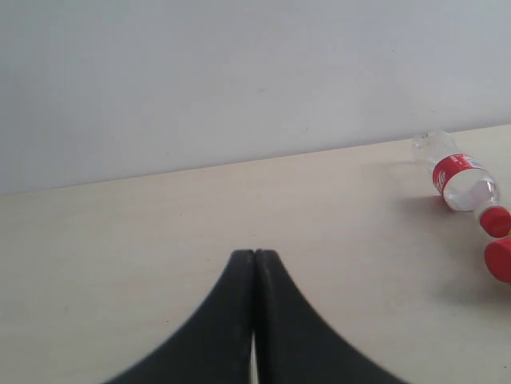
From the jaws, how far left or right is the bottle @ (467, 187)?
25.5 centimetres right to line up with the bottle @ (467, 187).
L/R offset to the red cap @ (496, 219) from the tips?
For the red cap @ (496, 219): 24.2 centimetres right.
